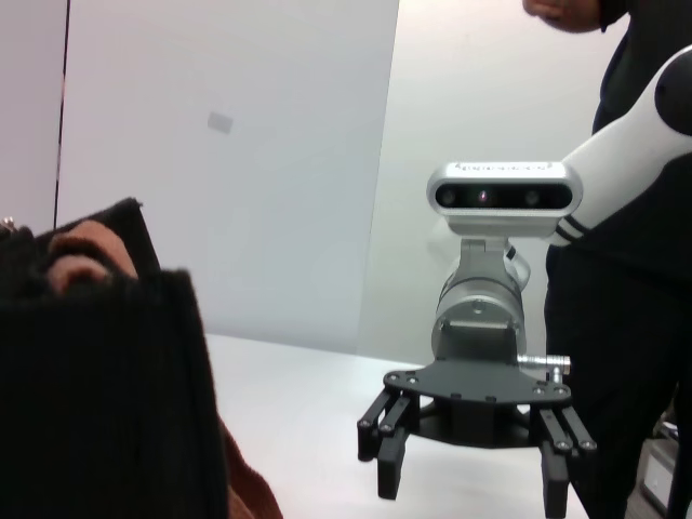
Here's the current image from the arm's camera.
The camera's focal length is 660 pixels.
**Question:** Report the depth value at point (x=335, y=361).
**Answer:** 79.3 centimetres.

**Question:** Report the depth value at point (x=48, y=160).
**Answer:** 81.5 centimetres.

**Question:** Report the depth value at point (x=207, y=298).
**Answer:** 85.4 centimetres.

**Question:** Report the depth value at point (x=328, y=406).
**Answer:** 63.7 centimetres.

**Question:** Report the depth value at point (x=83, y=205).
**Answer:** 84.2 centimetres.

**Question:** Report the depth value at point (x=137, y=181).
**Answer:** 83.1 centimetres.

